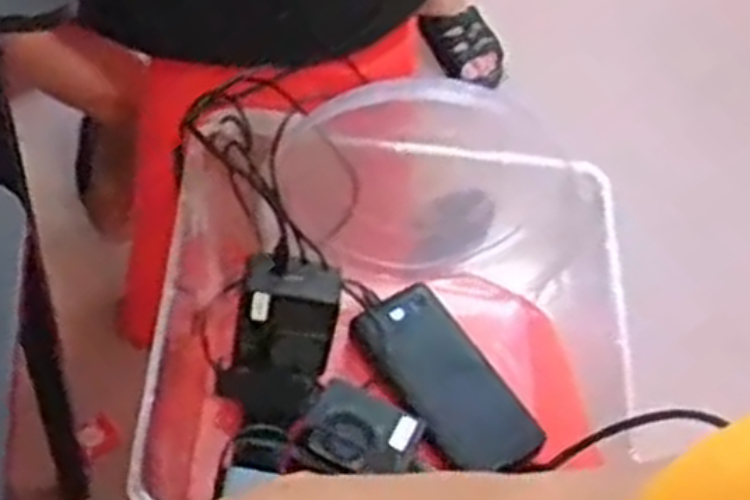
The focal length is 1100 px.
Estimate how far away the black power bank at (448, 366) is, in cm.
83.6
